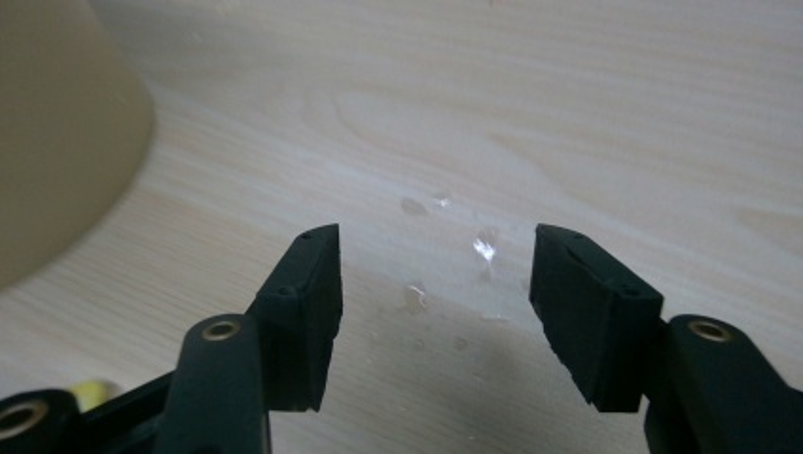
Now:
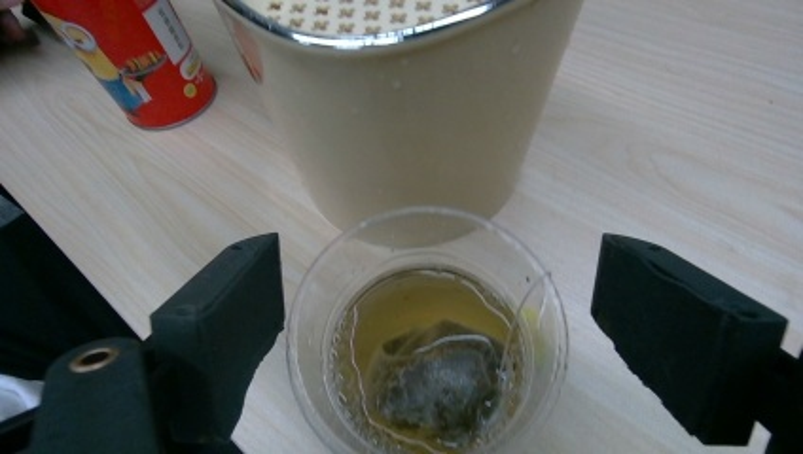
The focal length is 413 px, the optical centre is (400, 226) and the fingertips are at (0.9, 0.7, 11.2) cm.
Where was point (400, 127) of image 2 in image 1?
out of view
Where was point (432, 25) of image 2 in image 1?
out of view
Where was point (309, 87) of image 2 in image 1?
out of view
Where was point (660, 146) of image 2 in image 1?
[350, 82]
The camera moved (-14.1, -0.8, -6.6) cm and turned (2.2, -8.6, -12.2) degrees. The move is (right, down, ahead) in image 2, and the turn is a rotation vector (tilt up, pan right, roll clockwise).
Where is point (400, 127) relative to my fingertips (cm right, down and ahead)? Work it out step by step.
Same point in image 1: out of view, so can't triangulate
Estimated depth: about 14.7 cm
Right of the camera = (x - centre x) * depth / focal length = (400 - 400) * 14.7 / 413 = 0.0 cm
Down from the camera = (y - centre y) * depth / focal length = (127 - 226) * 14.7 / 413 = -3.5 cm
Offset = (right, down, depth) - fingertips = (0.0, -3.5, 14.7) - (0.9, 0.7, 11.2) = (-0.9, -4.2, 3.5) cm
Between the fingers? no
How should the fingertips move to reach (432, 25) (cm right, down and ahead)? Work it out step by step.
Same point in image 1: out of view, so can't triangulate
Estimated depth: about 11.4 cm
Right of the camera = (x - centre x) * depth / focal length = (432 - 400) * 11.4 / 413 = 0.9 cm
Down from the camera = (y - centre y) * depth / focal length = (25 - 226) * 11.4 / 413 = -5.5 cm
Offset = (right, down, depth) - fingertips = (0.9, -5.5, 11.4) - (0.9, 0.7, 11.2) = (0.0, -6.2, 0.2) cm
Between the fingers? no
